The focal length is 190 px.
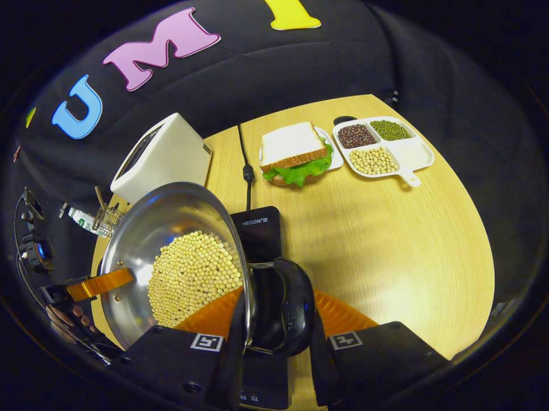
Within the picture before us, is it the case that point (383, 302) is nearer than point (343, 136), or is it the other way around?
point (383, 302)

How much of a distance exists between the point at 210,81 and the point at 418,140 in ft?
1.893

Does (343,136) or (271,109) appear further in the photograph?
(271,109)

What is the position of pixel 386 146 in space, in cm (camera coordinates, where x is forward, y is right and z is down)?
(23.5, 17.3, -10.4)

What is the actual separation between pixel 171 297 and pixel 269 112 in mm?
645

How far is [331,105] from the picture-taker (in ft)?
1.279

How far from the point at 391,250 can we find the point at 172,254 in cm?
28.8

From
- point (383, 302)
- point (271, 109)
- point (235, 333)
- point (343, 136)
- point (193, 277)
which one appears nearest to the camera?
point (235, 333)

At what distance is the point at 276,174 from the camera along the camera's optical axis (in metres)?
0.276

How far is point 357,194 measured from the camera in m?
0.237

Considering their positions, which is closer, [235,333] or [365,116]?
[235,333]

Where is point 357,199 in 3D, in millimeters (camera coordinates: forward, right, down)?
(234, 113, -10)

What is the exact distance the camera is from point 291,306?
91 mm

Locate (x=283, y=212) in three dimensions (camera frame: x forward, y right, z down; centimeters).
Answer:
(26.9, 1.3, 1.2)

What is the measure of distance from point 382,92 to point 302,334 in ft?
2.799

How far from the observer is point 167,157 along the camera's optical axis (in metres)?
0.275

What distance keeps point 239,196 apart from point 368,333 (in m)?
0.300

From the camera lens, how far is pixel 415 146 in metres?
0.214

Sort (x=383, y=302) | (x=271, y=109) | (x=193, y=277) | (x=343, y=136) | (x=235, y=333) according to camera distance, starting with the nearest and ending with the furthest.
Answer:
(x=235, y=333)
(x=383, y=302)
(x=193, y=277)
(x=343, y=136)
(x=271, y=109)

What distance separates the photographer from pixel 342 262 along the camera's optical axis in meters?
0.198

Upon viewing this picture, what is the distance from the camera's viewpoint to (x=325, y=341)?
0.062 m

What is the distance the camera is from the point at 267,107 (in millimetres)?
549

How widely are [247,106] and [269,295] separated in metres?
0.616
